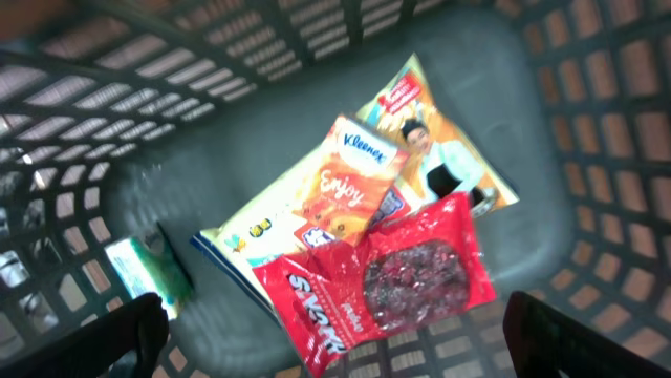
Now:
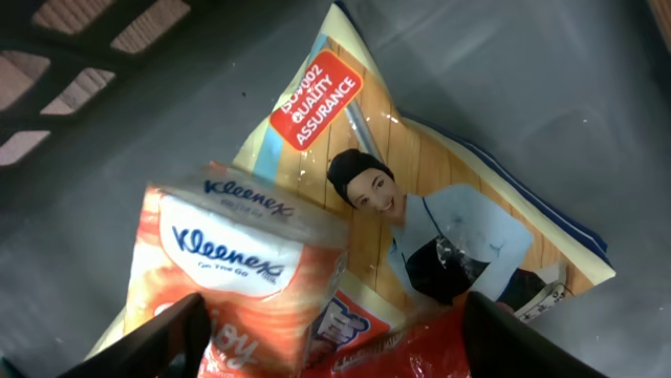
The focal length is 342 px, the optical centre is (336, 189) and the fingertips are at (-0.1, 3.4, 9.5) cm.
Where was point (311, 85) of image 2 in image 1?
[401, 86]
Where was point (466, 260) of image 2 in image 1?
[453, 177]
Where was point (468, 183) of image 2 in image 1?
[459, 141]
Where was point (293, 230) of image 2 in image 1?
[393, 142]
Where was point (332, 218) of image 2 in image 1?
[404, 144]
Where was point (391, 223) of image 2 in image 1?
[423, 154]
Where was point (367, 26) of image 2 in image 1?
[423, 64]
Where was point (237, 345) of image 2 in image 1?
[354, 195]
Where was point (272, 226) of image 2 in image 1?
[383, 140]
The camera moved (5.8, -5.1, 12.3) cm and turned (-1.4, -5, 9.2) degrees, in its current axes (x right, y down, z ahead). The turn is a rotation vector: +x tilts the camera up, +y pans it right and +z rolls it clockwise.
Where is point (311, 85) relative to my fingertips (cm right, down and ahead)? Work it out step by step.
In image 1: (401, 86)
Lens distortion: small
Without the rotation = (401, 86) rotated by (1.4, 5, -9.2) degrees = (414, 63)
Shift in x = 414 - 311 = 103 px
Pixels from centre = 414 - 336 = 78 px
Depth = (focal length * move right - pixels from centre * move ahead) / shift = (342 * 5.8 - 78 * 12.3) / 103 = (1983.6 - 959.4) / 103 = 1024.2 / 103 = 9.9 cm
Right of the camera = (x - centre x) * depth / focal length = (311 - 336) * 9.9 / 342 = -0.7 cm
Down from the camera = (y - centre y) * depth / focal length = (85 - 189) * 9.9 / 342 = -3.0 cm
From the fingertips = (right, down, depth) - fingertips = (-0.7, -3.0, 9.9) - (-0.1, 3.4, 9.5) = (-0.6, -6.4, 0.4) cm
Between the fingers? no
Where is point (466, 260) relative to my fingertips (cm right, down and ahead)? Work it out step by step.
In image 1: (453, 177)
Lens distortion: small
Without the rotation = (453, 177) rotated by (1.4, 5, -9.2) degrees = (483, 146)
Shift in y = 146 - 260 = -114 px
Pixels from centre = 146 - 189 = -43 px
Depth = (focal length * move down - pixels from centre * move ahead) / shift = (342 * (-5.1) - (-43) * 12.3) / (-114) = (-1744.2 - (-528.9)) / (-114) = -1215.3 / (-114) = 10.7 cm
Right of the camera = (x - centre x) * depth / focal length = (466 - 336) * 10.7 / 342 = 4.1 cm
Down from the camera = (y - centre y) * depth / focal length = (260 - 189) * 10.7 / 342 = 2.2 cm
From the fingertips = (right, down, depth) - fingertips = (4.1, 2.2, 10.7) - (-0.1, 3.4, 9.5) = (4.2, -1.2, 1.2) cm
Between the fingers? maybe
